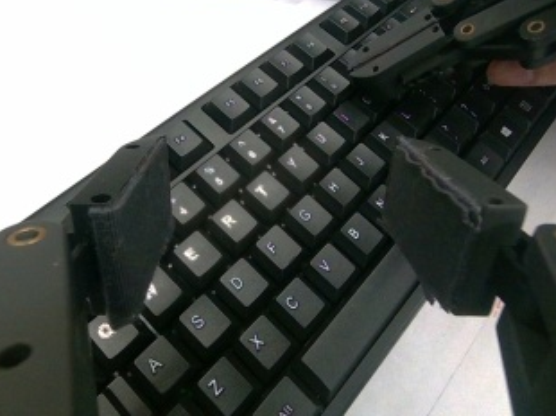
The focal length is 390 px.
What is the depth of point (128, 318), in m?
0.09
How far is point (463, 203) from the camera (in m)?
0.08
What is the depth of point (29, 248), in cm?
7.2
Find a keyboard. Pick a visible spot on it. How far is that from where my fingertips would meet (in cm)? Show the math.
Where the fingertips would meet: pixel (270, 183), depth ≈ 10.8 cm
Keyboard: pixel (286, 298), depth ≈ 13.8 cm
Ahead = object depth - fingertip depth = 13.8 - 10.8 = 3.0 cm
Right of the fingertips ≈ 0.7 cm
Down from the fingertips ≈ 3.9 cm
Straight-line distance = √(ahead² + right² + down²) = √(3.0² + 0.7² + 3.9²) = 5.0 cm
